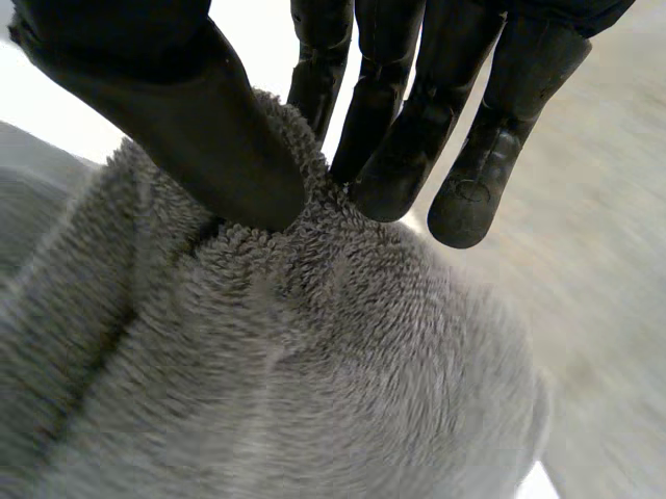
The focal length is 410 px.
From the viewpoint of this photo, the point at x=515, y=257 is 65.5cm away.
Checking the point at x=568, y=107 against the point at x=570, y=392, the farther from the camera turns out to be the point at x=568, y=107.
The image puts the point at x=500, y=235 at a depth of 68.1cm.
In the real scene, the point at x=515, y=257 and the point at x=585, y=319 are separated by 13.5cm, point to point.
Relative to the camera, the point at x=496, y=245 sits at a depth of 68.0cm.
From the look of it, the point at x=648, y=176 is 57.1cm from the camera.
The point at x=585, y=319 has a depth from the camera of 57.0cm.
